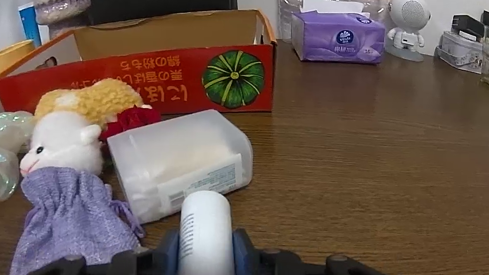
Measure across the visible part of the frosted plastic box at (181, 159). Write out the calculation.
True span ≈ 8.4 cm
Edge pixels: (120, 183), (245, 135)
Span in the image = sqrt((245 - 120)^2 + (183 - 135)^2) = 134 px
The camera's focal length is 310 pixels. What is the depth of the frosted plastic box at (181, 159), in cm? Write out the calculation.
Depth = focal length * true span / span in the image = 310 * 8.4 / 134 = 19.4 cm
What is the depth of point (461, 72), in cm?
41.6
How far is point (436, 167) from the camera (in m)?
0.21
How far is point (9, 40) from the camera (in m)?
0.69
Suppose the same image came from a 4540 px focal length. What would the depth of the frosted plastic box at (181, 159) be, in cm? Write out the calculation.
Depth = focal length * true span / span in the image = 4540 * 8.4 / 134 = 284.6 cm
